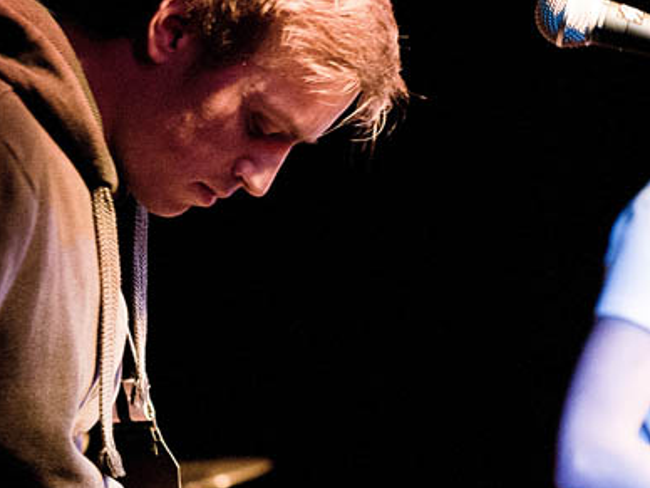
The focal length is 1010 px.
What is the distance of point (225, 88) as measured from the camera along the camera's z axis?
146 cm

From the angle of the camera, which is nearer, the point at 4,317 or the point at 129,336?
the point at 4,317

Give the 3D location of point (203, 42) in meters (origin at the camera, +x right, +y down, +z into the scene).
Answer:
(-0.17, -0.28, 1.45)

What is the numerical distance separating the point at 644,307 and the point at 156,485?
107 cm

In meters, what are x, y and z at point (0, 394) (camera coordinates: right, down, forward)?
(-0.38, 0.18, 1.22)

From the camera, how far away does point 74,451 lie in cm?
134

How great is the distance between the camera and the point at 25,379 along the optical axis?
1.24m

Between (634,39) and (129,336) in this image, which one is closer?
(634,39)

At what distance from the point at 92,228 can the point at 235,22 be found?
1.14ft

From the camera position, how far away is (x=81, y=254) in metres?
1.32

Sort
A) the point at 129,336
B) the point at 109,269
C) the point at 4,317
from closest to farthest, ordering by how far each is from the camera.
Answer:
the point at 4,317 < the point at 109,269 < the point at 129,336

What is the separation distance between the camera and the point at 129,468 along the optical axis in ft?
6.15

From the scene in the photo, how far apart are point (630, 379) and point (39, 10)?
4.52 feet

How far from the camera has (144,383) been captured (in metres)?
1.84

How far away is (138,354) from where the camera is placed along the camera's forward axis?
1812mm

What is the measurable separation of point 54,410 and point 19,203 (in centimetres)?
29

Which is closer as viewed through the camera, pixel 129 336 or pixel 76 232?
pixel 76 232

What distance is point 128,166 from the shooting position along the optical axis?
5.04 feet

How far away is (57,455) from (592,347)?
4.08 feet

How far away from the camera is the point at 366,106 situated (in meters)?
1.60

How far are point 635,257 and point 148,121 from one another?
1184 mm

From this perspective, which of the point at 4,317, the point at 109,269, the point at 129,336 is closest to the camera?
the point at 4,317

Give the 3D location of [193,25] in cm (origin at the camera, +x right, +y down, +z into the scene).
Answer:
(-18, -31, 145)
